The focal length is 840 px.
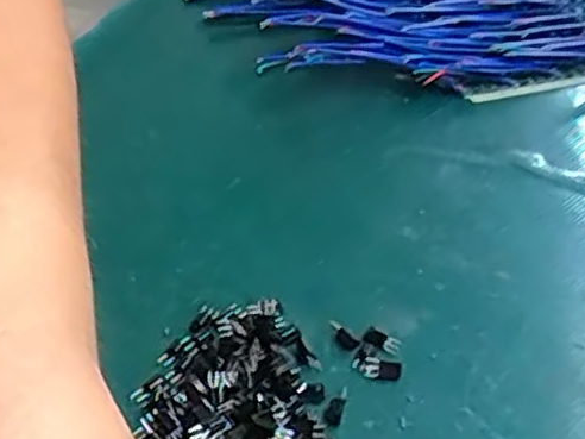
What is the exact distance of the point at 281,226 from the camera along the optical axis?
1.109ft

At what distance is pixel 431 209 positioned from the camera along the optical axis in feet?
1.167

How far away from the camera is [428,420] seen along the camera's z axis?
0.267 metres

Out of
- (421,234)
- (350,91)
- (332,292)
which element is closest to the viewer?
(332,292)

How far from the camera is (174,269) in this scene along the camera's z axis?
1.001ft

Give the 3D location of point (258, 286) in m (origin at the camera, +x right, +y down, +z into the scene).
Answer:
(-0.012, 0.024, 0.302)

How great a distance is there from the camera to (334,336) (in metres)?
0.287

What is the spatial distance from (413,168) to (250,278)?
111mm

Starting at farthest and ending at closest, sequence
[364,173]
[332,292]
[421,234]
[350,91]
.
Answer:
[350,91], [364,173], [421,234], [332,292]

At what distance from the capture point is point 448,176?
380 mm

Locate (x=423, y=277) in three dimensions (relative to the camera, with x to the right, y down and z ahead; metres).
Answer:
(0.049, 0.022, 0.322)

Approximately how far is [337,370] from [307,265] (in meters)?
0.052

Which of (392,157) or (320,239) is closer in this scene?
(320,239)

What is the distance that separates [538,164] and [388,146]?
68 millimetres

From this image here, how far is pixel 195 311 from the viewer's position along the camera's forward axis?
11.40 inches

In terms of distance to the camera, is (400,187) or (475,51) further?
(475,51)

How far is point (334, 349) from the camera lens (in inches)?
11.20

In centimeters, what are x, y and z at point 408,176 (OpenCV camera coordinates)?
(5.1, -1.9, 37.4)

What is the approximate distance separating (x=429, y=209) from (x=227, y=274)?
0.099m

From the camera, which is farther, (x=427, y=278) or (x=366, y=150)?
(x=366, y=150)

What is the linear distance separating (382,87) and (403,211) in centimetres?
10.2

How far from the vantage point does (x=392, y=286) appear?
0.314 m

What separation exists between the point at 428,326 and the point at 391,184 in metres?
0.085
